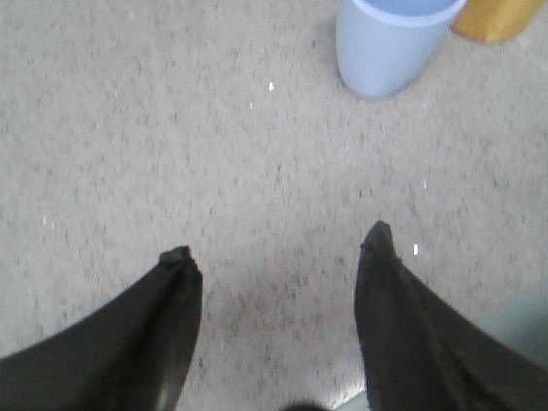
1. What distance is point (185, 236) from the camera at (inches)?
13.2 in
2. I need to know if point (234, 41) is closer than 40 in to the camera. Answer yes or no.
Yes
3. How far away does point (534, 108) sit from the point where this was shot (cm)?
36.9 cm
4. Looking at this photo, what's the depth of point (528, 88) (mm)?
375 mm
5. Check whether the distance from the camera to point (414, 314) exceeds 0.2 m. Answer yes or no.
No
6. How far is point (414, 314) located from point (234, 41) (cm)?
34.5 cm
